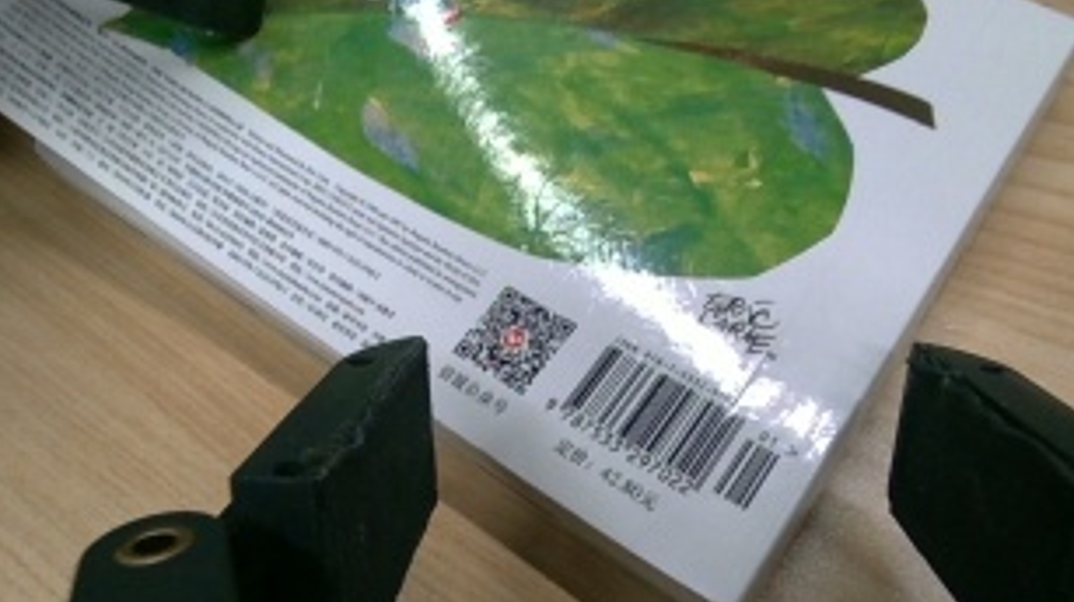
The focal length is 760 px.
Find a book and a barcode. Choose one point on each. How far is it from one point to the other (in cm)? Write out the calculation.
Book: at (610, 166), depth ≈ 13.5 cm
Barcode: at (631, 400), depth ≈ 11.6 cm
Offset across the image ≈ 4.1 cm
Depth offset = 13.5 - 11.6 = 1.9 cm
Total distance = √(offset across the image² + depth offset²) = √(4.1² + 1.9²) = 4.5 cm
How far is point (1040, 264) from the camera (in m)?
0.135
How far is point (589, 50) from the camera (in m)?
0.145
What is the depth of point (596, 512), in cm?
10.9
